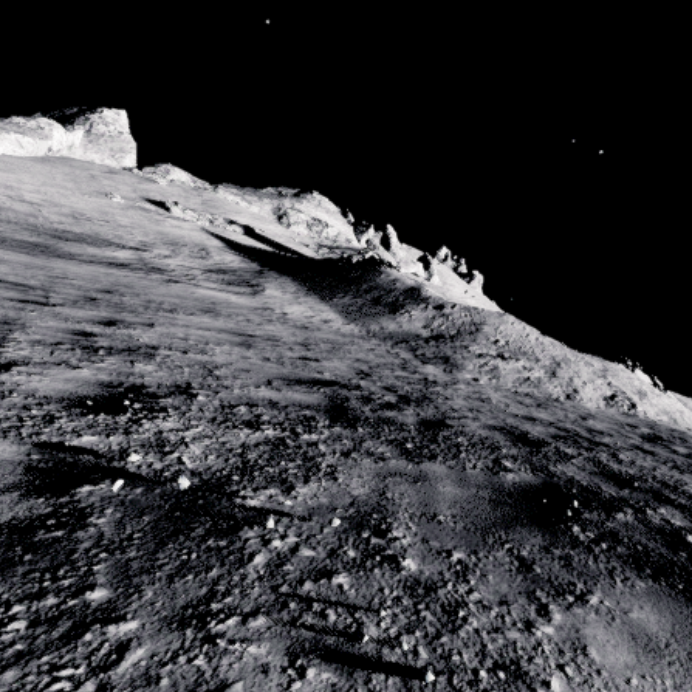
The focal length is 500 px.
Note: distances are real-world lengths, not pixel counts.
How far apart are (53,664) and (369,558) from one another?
3.69 ft

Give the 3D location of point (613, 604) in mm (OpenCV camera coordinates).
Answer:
(1106, 1068, 1833)

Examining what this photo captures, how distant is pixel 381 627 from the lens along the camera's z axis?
1509 millimetres

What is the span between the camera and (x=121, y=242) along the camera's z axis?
24929 millimetres

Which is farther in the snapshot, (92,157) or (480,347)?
(92,157)

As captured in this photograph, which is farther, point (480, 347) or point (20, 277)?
point (480, 347)

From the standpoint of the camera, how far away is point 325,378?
7311 millimetres

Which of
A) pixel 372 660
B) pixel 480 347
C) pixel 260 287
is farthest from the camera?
pixel 260 287

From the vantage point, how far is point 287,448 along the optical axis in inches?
140

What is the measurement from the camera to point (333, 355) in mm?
11109

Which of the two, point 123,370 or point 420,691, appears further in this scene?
point 123,370

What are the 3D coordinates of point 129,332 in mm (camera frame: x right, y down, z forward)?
(-2858, -135, 7060)

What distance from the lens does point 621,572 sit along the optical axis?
2.16 meters

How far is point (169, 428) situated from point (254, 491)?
1.08 m

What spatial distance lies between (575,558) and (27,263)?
517 inches

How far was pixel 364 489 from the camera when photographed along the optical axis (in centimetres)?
286

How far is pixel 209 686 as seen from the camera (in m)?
1.19

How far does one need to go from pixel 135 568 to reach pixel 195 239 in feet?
107

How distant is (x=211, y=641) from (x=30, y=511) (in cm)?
107

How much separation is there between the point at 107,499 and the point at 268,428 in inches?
70.4

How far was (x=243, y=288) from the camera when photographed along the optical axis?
21381 mm

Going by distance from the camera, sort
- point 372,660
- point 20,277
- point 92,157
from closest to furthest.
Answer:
point 372,660
point 20,277
point 92,157

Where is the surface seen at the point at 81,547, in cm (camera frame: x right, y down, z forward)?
(-94, 73, 181)
